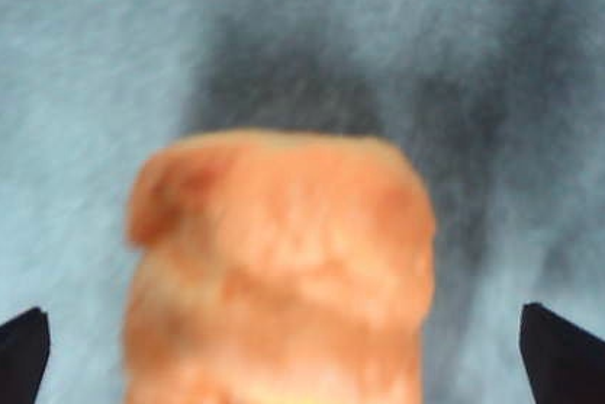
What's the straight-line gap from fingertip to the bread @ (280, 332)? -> The gap between the jaw tips and the bread @ (280, 332) is about 0.9 in.
